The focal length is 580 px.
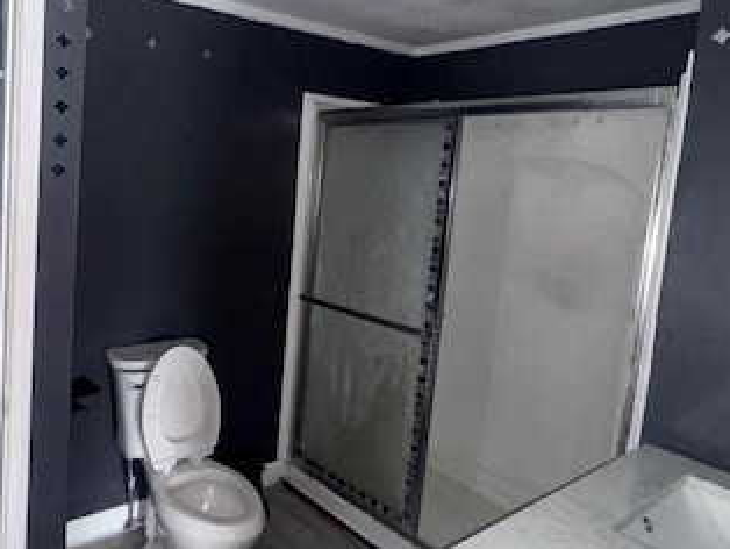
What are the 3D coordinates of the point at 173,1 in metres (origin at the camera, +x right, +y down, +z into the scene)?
(-0.81, -1.16, 2.28)

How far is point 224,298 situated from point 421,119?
3.97 feet

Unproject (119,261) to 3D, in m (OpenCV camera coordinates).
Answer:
(-1.05, -0.05, 2.31)

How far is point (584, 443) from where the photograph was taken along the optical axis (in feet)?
9.71

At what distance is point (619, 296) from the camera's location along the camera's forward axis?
2.84 meters

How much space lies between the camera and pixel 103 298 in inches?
89.7

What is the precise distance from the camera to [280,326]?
3.05 meters

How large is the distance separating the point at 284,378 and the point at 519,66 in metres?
1.91

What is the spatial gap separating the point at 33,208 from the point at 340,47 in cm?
205

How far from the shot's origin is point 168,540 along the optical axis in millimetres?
2319

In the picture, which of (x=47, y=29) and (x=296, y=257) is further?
(x=296, y=257)

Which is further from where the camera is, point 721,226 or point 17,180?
point 721,226

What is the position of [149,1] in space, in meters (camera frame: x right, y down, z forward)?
(-0.89, -1.13, 2.21)

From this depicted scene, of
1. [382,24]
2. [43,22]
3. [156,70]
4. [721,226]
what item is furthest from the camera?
[382,24]

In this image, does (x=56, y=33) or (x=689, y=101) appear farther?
(x=689, y=101)

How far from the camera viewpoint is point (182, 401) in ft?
7.59

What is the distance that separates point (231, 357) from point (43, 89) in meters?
1.73

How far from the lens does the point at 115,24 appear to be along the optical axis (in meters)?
2.11

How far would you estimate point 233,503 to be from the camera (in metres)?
2.18

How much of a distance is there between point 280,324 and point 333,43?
57.8 inches

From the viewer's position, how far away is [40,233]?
1.42 meters

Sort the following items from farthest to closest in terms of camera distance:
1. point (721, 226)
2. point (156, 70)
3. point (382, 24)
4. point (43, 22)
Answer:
point (382, 24) > point (156, 70) > point (721, 226) > point (43, 22)

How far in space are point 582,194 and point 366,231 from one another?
934 mm
